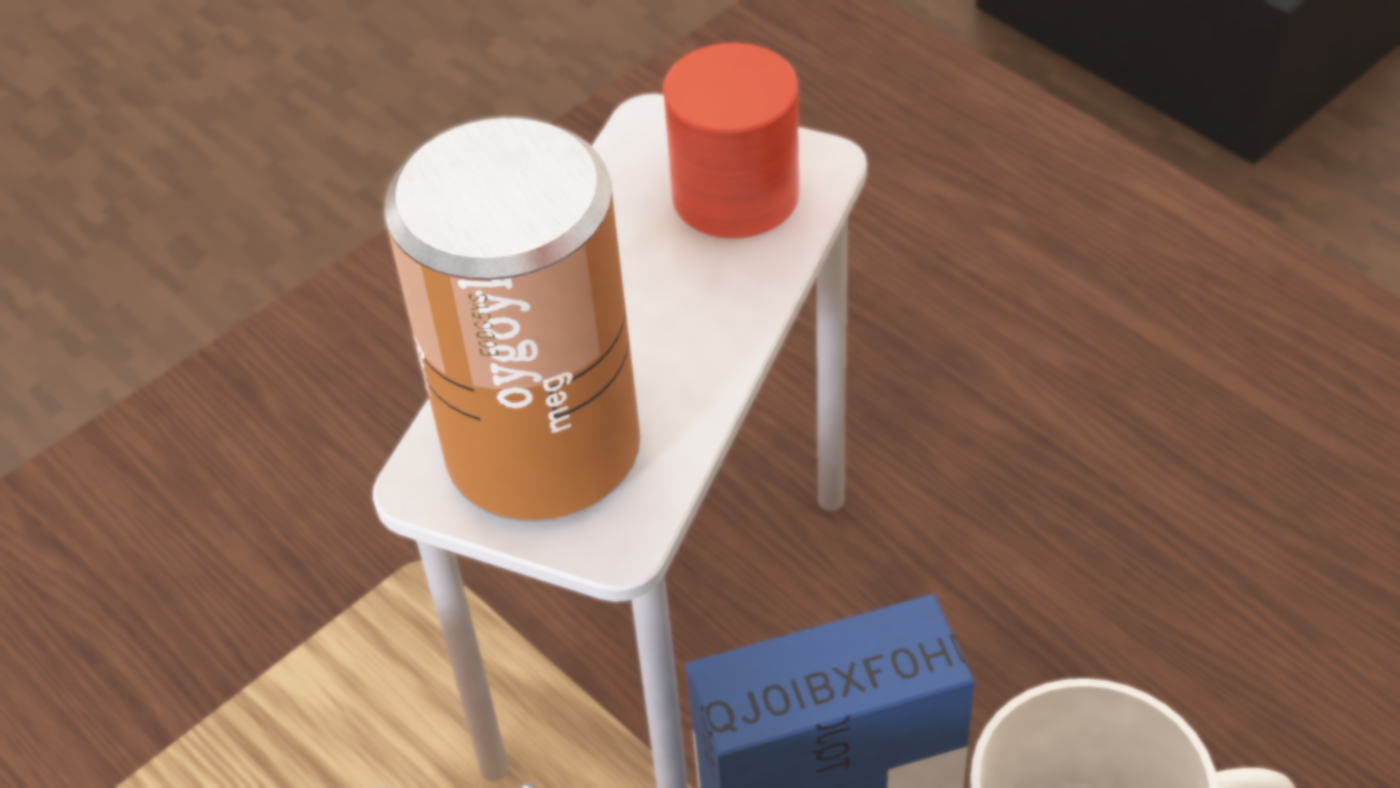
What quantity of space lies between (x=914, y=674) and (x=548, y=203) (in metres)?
0.193

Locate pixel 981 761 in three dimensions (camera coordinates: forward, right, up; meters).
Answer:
(0.705, 0.103, -0.135)

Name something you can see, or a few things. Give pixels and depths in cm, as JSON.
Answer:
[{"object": "can", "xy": [518, 315], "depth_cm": 54.7}]

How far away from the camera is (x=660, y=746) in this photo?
0.711m

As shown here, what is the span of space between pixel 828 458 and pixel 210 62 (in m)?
1.889

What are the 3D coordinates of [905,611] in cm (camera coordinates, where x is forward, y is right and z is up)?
(62.8, 6.7, -7.1)

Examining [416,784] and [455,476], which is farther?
[416,784]

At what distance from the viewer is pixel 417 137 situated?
7.940 ft

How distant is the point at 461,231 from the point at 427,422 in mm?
130

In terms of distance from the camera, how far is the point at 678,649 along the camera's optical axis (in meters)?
0.832

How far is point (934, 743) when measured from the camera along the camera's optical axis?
24.91 inches

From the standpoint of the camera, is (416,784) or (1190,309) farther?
(1190,309)

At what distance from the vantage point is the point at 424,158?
56.2 centimetres

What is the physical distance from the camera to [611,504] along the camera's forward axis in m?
0.630

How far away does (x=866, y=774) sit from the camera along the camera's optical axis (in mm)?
635

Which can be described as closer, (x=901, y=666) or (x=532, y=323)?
(x=532, y=323)

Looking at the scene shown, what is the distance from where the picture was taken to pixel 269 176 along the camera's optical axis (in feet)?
7.831

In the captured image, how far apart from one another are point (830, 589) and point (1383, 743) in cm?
23.7
